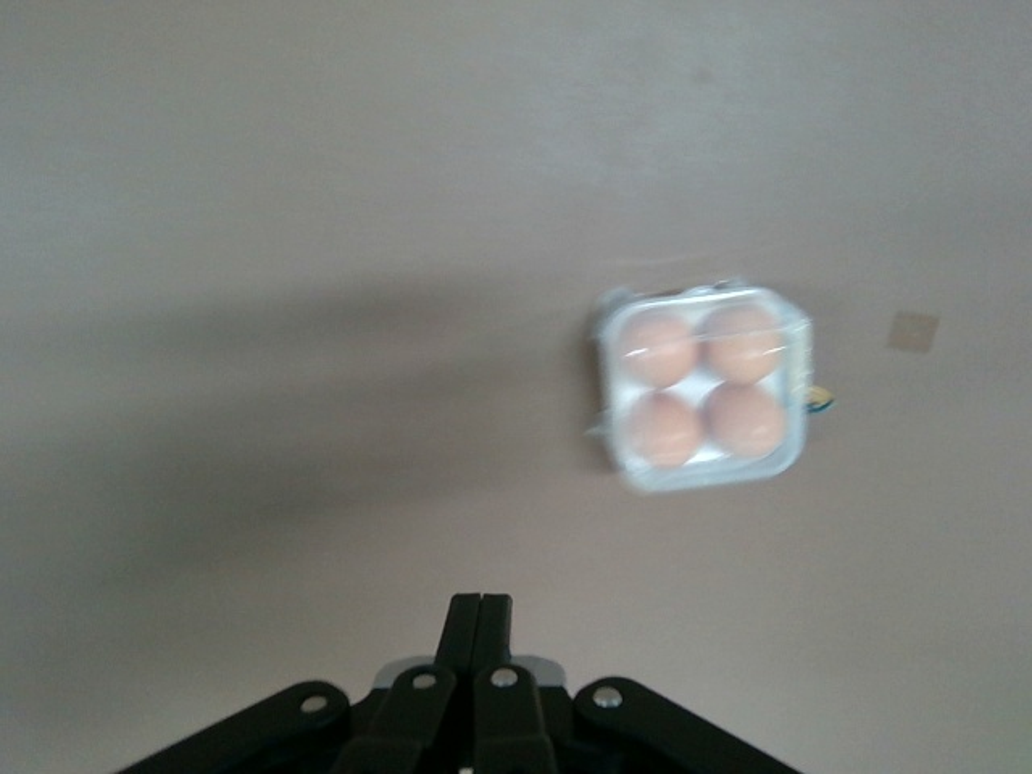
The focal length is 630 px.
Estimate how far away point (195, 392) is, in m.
0.354
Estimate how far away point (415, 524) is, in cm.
39.0
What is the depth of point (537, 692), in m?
0.114
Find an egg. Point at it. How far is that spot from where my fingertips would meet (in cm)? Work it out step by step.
Where the fingertips would meet: pixel (481, 630), depth ~ 16.4 cm
Egg: pixel (747, 420), depth ~ 33.2 cm
Forward = object depth - fingertip depth = 33.2 - 16.4 = 16.8 cm
Right of the fingertips ~ 13.1 cm
Down from the fingertips ~ -4.8 cm
Straight-line distance = sqrt(forward**2 + right**2 + down**2) = sqrt(16.8**2 + 13.1**2 + (-4.8)**2) = 21.8 cm
